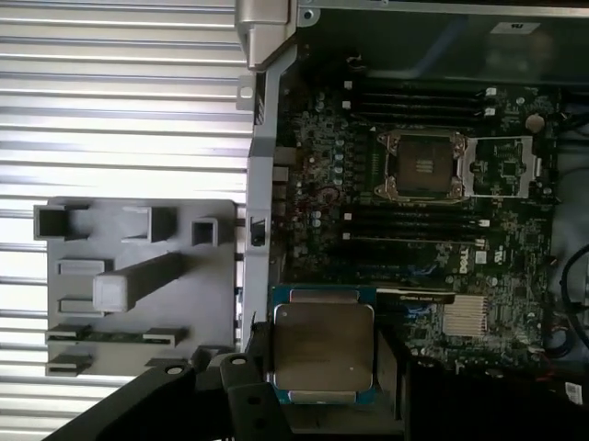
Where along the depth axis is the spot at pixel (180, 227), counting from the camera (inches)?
Approximately 16.3 inches.
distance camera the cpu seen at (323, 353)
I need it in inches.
Estimated at 6.1 inches.
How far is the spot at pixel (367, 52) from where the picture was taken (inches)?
The depth is 13.1 inches.
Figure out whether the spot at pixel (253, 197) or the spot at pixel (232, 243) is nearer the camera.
Looks like the spot at pixel (253, 197).
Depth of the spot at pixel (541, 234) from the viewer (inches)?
Close to 15.4 inches.
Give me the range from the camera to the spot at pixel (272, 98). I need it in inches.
It's 10.0 inches away.
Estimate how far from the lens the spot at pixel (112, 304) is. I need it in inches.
Roughly 10.9 inches.
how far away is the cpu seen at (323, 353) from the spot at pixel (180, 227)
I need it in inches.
Straight line: 11.8 inches.
